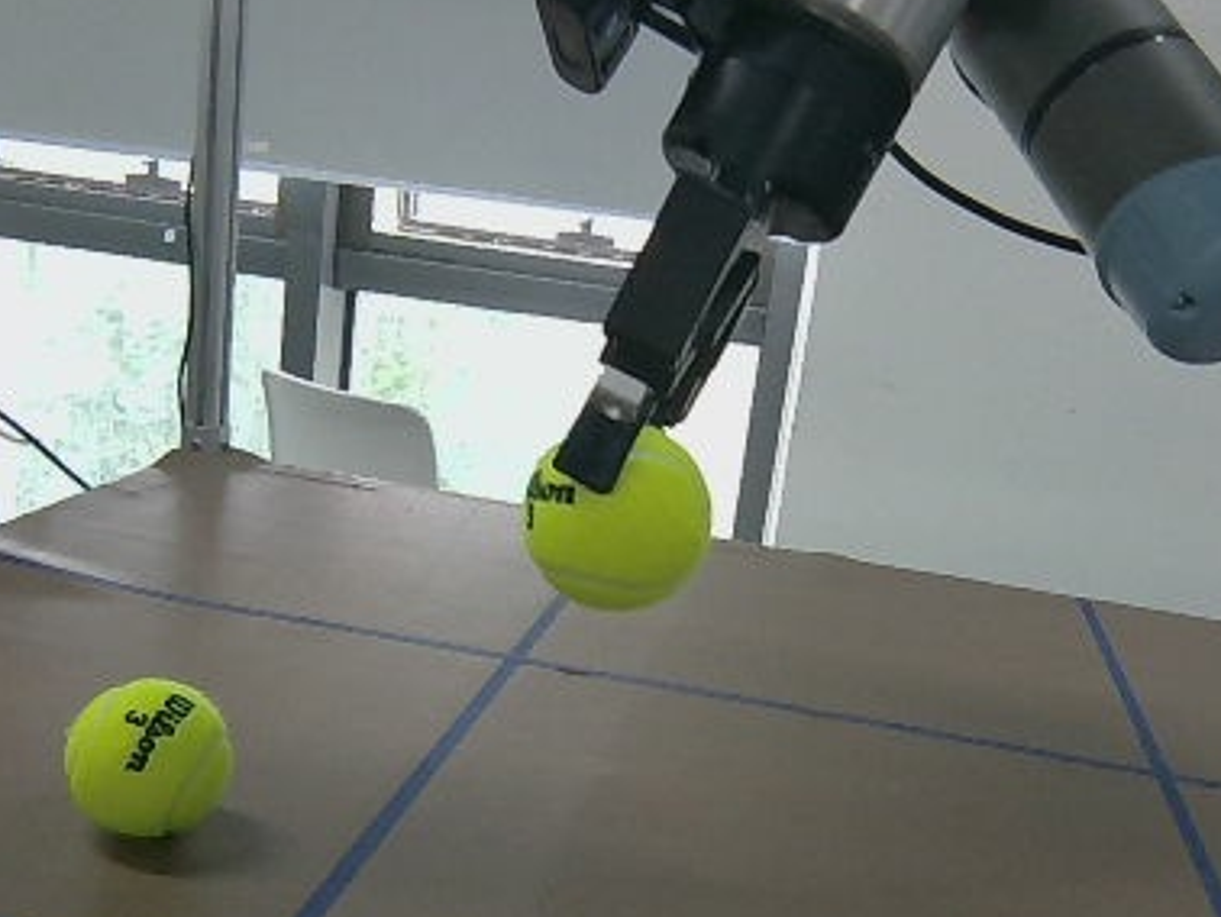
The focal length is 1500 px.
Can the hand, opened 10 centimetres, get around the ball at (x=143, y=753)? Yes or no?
Yes.
